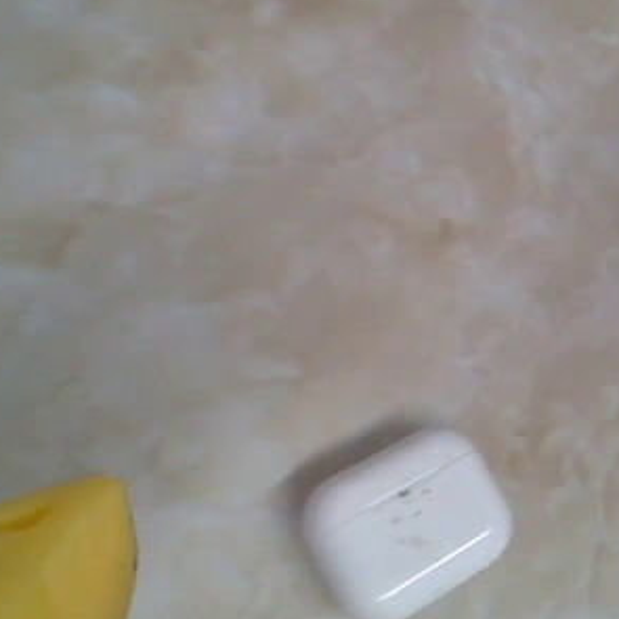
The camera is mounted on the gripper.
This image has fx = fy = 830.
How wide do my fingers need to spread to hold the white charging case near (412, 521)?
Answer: Roughly 56 mm
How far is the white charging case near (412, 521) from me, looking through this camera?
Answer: Roughly 240 mm
